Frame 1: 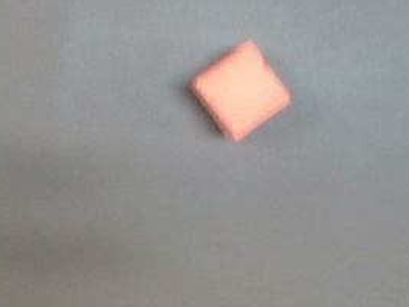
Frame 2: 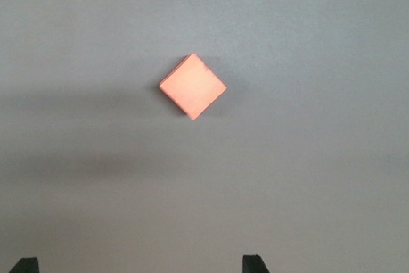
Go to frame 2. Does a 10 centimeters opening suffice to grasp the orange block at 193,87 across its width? yes
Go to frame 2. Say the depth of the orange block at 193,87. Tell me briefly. I'd say 45.0 centimeters.
